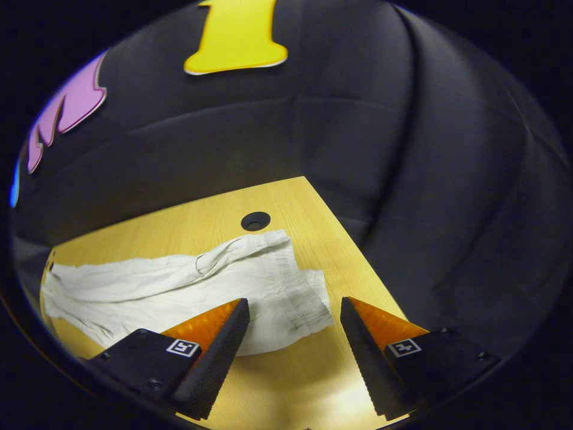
Report the point-to-point distance between the trousers at (179, 290) and the table at (196, 224).
Around 0.169 meters, point to point.
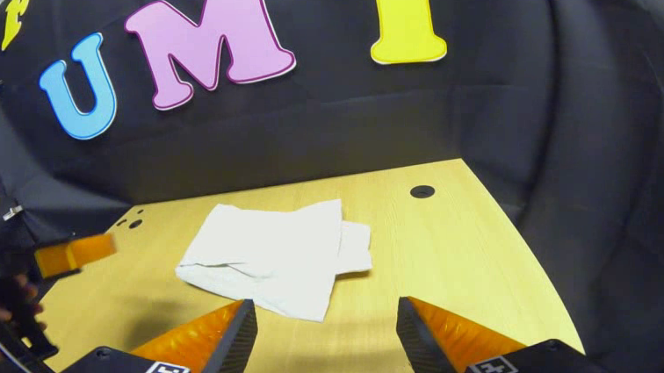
Report the point-to-point distance between the trousers at (271, 258) and the table at (452, 255).
Around 0.295 meters, point to point.
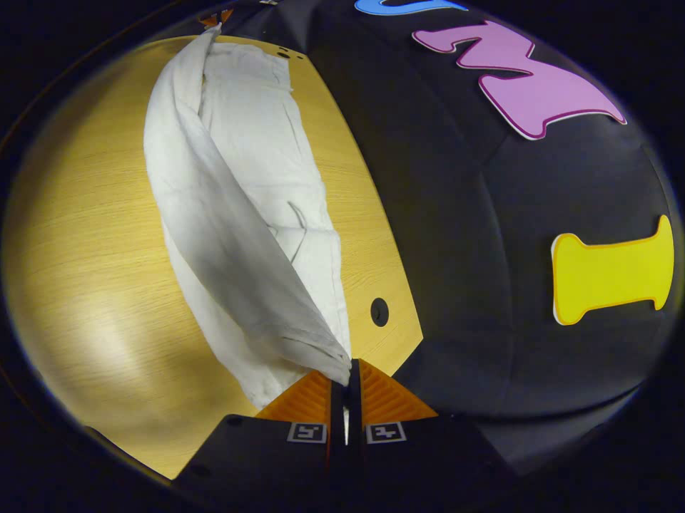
Report the point-to-point distance between the surface at (349, 187) and the surface at (185, 224).
Around 0.327 meters, point to point.
